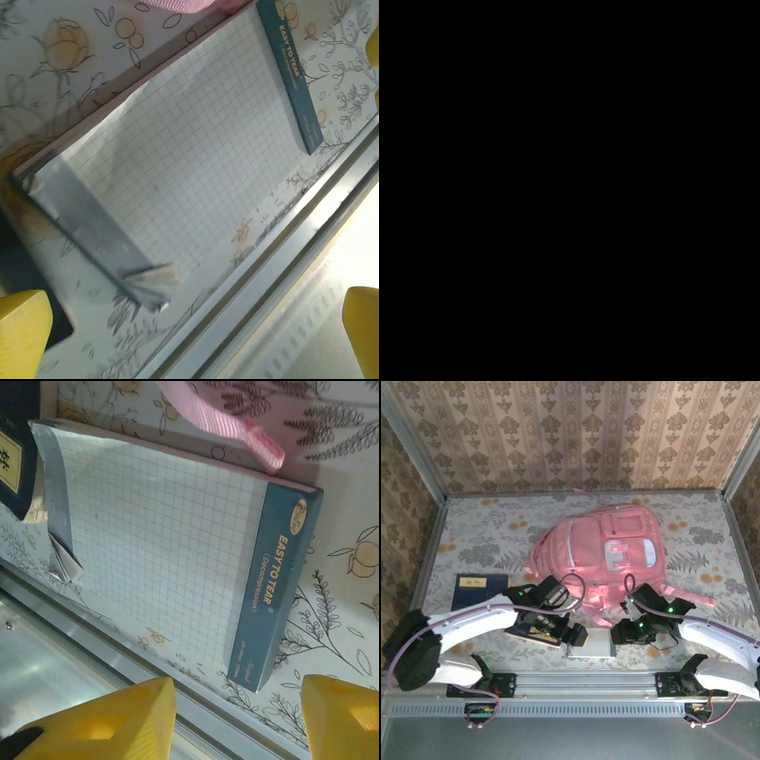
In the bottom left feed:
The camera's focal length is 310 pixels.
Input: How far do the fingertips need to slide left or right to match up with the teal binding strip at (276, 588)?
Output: Right by 1.4 cm.
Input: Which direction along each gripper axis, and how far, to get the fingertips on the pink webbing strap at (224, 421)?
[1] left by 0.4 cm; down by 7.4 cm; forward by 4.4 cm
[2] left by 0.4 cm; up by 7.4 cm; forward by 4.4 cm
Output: 2
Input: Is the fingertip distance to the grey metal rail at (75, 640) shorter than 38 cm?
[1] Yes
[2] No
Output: 1
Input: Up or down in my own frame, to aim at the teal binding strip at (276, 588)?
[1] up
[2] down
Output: 1
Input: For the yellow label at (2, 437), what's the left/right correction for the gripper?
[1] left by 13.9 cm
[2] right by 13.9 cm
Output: 1
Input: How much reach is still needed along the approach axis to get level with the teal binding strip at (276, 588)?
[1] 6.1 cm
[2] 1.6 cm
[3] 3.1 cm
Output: 3
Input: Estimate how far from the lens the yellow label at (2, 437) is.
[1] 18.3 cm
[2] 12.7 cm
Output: 1
